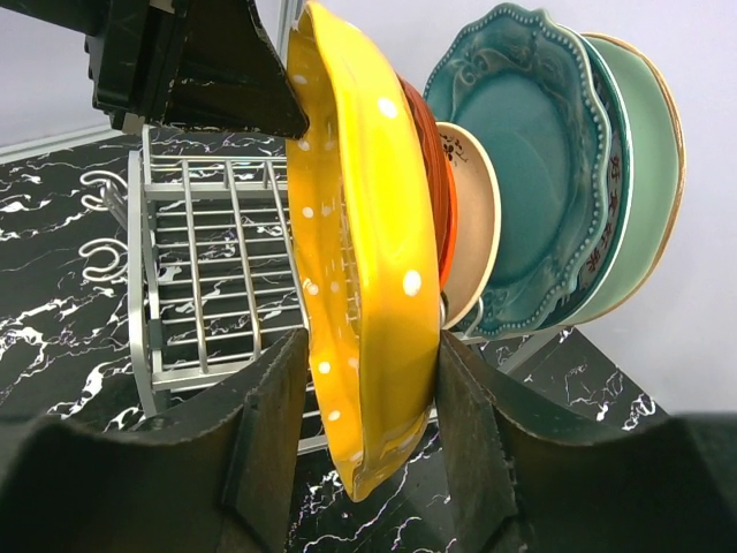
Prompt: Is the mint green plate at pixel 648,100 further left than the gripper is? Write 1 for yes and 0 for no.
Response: 0

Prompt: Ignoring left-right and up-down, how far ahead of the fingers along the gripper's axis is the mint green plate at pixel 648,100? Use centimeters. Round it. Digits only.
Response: 14

